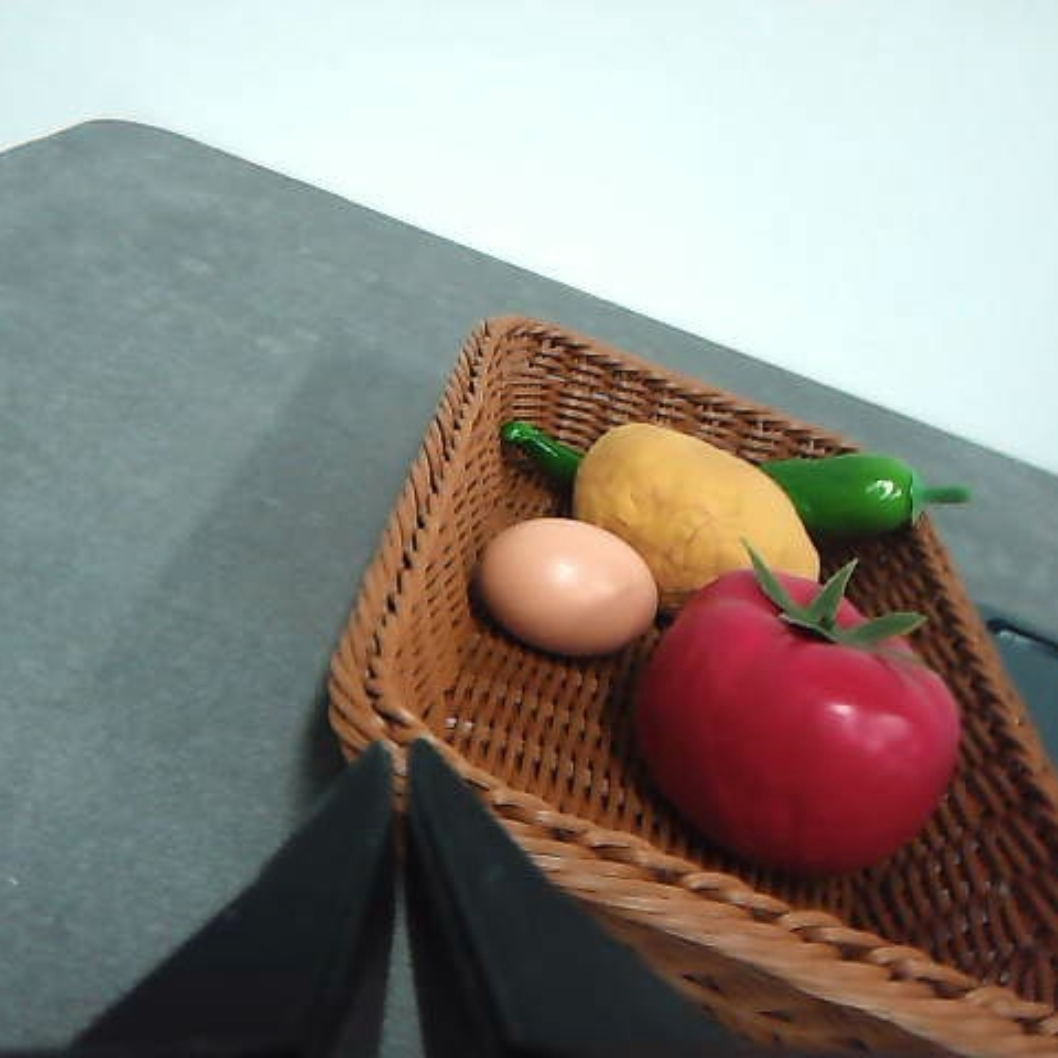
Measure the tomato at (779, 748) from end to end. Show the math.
True span ≈ 7.5 cm
Edges: (712, 838), (877, 618)
Apparent span = sqrt((877 - 712)^2 + (838 - 618)^2) = 275 px
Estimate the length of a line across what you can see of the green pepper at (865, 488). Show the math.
True span ≈ 3.2 cm
Edges: (865, 455), (865, 536)
Apparent span = 536 - 455 = 81 px
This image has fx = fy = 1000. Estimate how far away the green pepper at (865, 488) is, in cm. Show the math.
Depth = focal length * true span / apparent span = 1000 * 3.2 / 81 = 39.5 cm
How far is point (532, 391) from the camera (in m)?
0.440
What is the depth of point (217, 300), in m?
0.498
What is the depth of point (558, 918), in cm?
8.2
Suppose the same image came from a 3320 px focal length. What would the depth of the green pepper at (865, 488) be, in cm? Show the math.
Depth = focal length * true span / apparent span = 3320 * 3.2 / 81 = 131.2 cm
